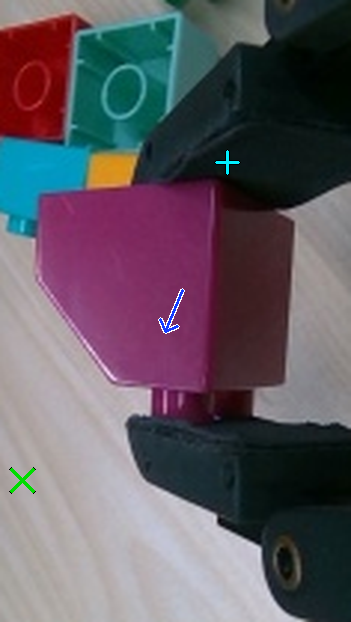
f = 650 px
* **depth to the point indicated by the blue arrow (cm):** 9.1
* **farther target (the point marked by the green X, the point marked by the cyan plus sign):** point marked by the green X
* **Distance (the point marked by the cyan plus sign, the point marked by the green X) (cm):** 15.2
